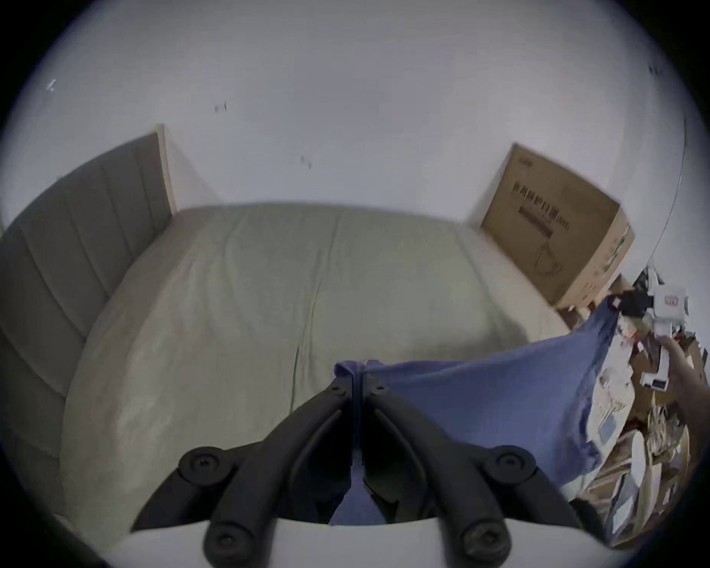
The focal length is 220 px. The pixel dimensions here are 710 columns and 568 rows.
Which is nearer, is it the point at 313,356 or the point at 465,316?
the point at 313,356

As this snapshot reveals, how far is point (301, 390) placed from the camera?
317 mm

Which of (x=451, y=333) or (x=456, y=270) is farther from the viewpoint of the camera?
(x=456, y=270)

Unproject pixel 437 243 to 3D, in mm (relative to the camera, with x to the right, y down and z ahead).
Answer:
(310, -153, 766)

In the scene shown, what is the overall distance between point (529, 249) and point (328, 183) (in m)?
0.915

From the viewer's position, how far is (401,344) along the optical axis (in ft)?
1.361

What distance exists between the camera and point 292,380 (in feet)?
1.069

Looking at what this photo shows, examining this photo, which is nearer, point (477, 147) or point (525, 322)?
point (525, 322)

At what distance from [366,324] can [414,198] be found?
2.334 feet

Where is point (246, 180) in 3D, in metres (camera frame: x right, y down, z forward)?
(-0.432, -0.415, 0.734)

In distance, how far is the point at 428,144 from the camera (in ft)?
2.440

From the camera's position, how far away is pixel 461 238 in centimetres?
85.5

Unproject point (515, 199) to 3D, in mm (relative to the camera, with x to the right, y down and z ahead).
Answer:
(768, -410, 807)

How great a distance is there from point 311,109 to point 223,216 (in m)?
0.503

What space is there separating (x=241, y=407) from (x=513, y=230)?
3.881ft

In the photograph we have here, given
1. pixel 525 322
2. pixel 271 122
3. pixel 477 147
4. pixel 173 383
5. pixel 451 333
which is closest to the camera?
pixel 173 383

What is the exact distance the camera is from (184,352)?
309 mm

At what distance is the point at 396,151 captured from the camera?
757 mm

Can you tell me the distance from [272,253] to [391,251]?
1.158 ft

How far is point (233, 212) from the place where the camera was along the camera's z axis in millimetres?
716

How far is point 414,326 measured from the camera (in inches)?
17.93

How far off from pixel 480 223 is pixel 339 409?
127.5 cm

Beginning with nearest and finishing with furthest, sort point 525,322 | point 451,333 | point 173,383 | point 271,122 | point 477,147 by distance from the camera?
point 173,383, point 451,333, point 525,322, point 271,122, point 477,147
